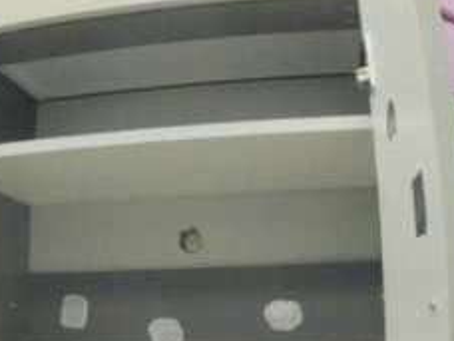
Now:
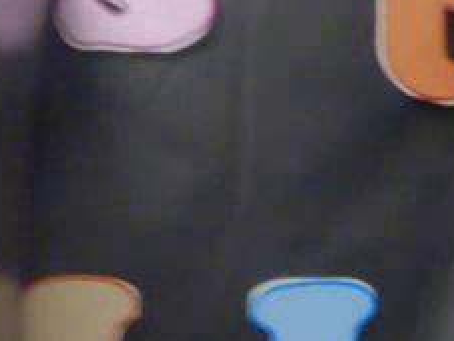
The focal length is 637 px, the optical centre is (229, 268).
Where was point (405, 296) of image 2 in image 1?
out of view
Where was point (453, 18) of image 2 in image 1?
out of view
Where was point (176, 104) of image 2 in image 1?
out of view
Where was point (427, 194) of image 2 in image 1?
out of view
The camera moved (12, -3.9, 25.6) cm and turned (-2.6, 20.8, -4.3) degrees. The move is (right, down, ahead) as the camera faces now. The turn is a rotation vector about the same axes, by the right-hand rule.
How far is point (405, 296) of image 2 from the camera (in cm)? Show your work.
Match in image 1: out of view, so can't triangulate
Depth ≈ 77.3 cm
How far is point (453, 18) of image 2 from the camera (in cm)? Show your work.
Match in image 1: out of view, so can't triangulate
Depth ≈ 81.1 cm
